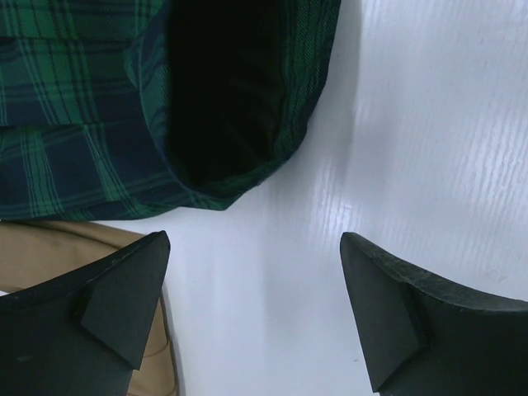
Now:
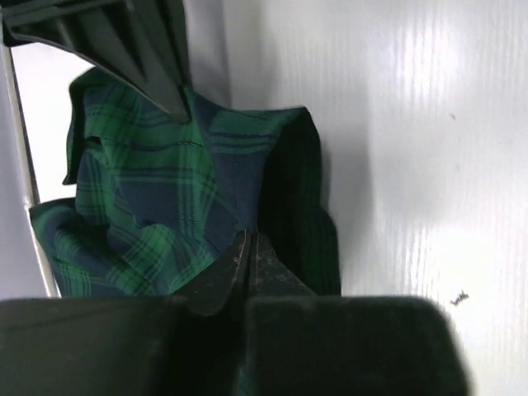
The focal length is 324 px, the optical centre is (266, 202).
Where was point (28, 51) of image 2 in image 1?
out of view
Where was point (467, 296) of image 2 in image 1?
out of view
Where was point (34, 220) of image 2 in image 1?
out of view
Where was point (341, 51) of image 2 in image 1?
out of view
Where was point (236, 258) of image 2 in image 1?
on the gripper
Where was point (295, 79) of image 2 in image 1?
out of view
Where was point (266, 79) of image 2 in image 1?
out of view
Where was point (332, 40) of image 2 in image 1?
out of view
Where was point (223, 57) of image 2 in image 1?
out of view
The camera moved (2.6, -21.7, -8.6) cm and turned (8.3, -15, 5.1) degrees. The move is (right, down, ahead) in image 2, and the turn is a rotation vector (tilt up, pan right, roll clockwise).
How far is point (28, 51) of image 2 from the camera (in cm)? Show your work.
In image 1: out of view, so can't triangulate
Estimated depth: about 47.3 cm
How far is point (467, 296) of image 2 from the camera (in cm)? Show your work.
In image 1: out of view, so can't triangulate
Estimated depth: about 19.8 cm
